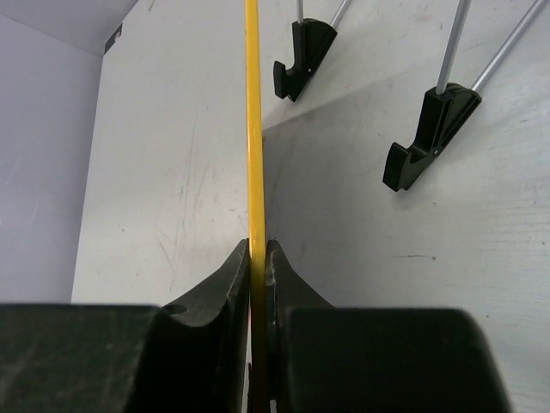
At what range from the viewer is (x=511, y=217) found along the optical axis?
0.606 ft

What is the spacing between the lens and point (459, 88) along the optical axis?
19.2 centimetres

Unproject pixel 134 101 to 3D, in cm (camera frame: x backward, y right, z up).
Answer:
(-62.9, -26.5, 20.8)

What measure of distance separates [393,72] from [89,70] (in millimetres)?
865

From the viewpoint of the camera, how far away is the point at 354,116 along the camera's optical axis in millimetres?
271

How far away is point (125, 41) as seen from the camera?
722mm

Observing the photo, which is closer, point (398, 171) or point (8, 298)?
point (398, 171)

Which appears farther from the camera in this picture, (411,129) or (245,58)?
(245,58)

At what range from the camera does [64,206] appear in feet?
2.559

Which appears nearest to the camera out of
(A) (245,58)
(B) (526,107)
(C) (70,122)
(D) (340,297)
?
(B) (526,107)

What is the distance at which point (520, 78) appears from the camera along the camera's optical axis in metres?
0.192

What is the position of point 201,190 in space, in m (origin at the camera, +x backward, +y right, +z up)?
(-0.417, -0.091, 0.026)

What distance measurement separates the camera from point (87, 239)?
0.709 meters

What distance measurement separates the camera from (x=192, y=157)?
1.452 feet

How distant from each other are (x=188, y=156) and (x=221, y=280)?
380 mm

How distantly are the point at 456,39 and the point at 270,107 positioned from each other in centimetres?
20.7

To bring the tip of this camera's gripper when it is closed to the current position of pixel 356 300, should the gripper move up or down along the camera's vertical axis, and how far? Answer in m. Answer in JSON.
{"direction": "down", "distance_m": 0.048}

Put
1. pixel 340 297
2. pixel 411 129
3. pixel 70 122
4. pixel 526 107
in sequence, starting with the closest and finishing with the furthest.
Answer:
pixel 526 107, pixel 411 129, pixel 340 297, pixel 70 122

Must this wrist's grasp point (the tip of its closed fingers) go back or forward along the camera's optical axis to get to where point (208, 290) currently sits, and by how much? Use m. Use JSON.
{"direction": "back", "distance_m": 0.059}

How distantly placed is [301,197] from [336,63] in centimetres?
12.1

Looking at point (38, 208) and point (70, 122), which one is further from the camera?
point (70, 122)

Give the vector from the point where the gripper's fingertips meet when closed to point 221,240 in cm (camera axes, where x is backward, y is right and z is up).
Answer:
(-22.3, -5.3, -1.5)

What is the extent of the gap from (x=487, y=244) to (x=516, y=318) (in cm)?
4.1

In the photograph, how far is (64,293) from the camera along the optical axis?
2.492 feet

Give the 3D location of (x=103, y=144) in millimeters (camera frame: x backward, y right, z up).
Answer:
(-728, -374, 147)

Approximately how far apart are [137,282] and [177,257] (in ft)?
0.386

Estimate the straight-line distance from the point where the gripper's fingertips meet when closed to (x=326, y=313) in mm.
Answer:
114
